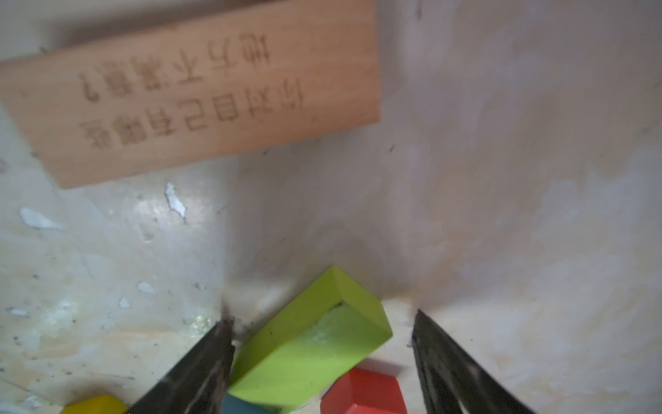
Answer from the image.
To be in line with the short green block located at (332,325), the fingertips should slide 0.2 centimeters to the right.
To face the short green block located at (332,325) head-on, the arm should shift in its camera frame up.
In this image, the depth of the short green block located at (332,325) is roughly 7.9 centimeters.
